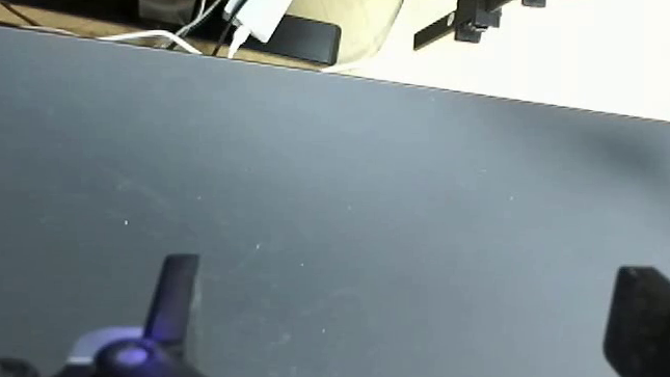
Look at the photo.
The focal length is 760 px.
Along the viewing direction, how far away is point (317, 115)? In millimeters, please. About 575 mm from the camera.
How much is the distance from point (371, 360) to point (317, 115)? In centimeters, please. Estimated: 19.2 cm.
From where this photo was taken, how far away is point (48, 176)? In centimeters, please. About 52.7 cm.
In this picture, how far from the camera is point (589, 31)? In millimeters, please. 1544 mm or so.
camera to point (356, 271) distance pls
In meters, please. It's roughly 0.583 m from the lens.
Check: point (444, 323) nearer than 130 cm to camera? yes
